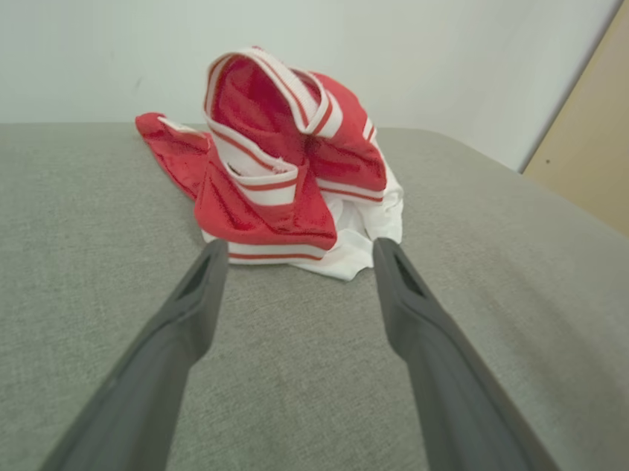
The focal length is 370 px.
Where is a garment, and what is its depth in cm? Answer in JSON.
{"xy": [291, 185], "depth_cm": 20.1}
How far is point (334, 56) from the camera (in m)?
0.652
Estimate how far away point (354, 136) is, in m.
0.211
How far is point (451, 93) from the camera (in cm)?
85.4
